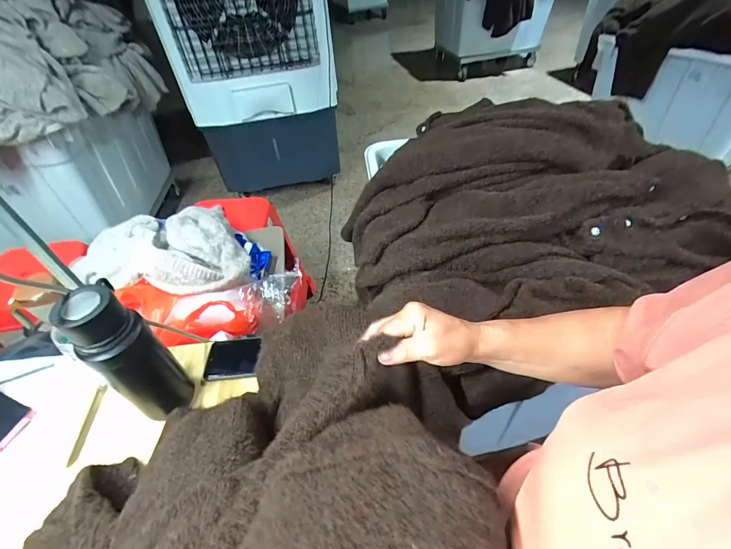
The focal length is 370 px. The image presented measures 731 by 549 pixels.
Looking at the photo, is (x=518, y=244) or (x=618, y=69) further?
(x=618, y=69)

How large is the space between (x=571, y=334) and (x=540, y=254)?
323mm

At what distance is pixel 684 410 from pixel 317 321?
0.491m

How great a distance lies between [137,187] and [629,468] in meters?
1.896

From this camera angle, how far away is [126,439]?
0.575 m

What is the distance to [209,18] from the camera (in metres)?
1.592

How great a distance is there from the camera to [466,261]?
2.203ft

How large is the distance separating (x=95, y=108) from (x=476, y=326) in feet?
5.309

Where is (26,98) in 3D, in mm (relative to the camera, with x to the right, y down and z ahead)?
(-1033, -535, 1127)

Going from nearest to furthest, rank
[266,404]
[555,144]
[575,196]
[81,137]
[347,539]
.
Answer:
1. [347,539]
2. [266,404]
3. [575,196]
4. [555,144]
5. [81,137]

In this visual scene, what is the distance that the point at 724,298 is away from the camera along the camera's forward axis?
9.52 inches

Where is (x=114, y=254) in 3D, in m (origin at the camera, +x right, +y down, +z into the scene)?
(-0.631, -0.050, 0.927)

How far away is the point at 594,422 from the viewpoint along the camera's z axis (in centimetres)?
25.9

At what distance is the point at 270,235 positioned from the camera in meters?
1.169

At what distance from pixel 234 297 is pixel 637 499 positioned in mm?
733

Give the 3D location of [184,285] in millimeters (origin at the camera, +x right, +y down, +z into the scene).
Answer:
(-425, 25, 870)

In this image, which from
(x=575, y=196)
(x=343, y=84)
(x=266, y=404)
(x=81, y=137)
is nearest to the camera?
(x=266, y=404)

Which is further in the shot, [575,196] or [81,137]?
[81,137]

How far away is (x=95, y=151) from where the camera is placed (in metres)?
1.414

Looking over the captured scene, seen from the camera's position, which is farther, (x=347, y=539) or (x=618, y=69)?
(x=618, y=69)

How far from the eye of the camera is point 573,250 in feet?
2.120

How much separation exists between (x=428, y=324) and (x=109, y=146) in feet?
5.414

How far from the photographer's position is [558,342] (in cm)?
36.0
